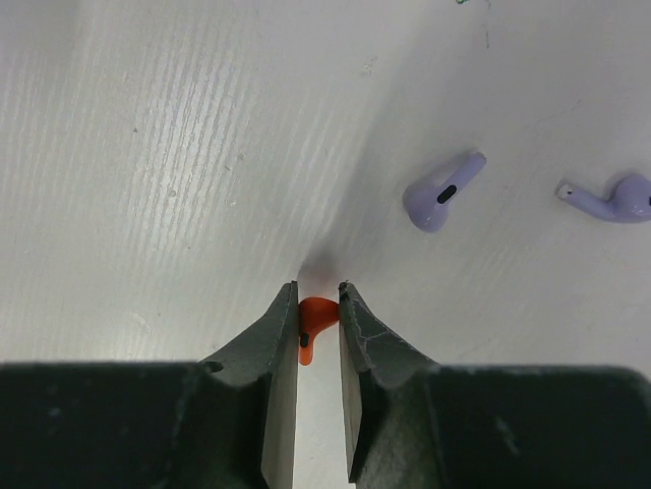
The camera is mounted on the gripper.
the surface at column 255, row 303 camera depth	162mm
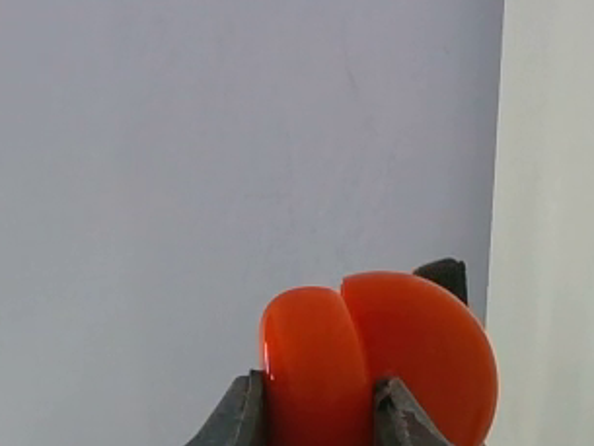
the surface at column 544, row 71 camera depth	599mm
